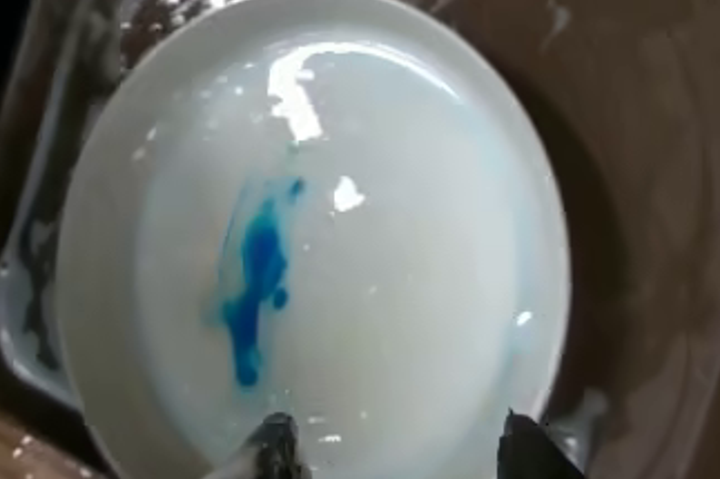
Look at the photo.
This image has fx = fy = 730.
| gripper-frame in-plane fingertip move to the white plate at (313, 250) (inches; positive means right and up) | (-1.2, -2.1) |
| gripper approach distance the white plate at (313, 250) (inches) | 5.6 |
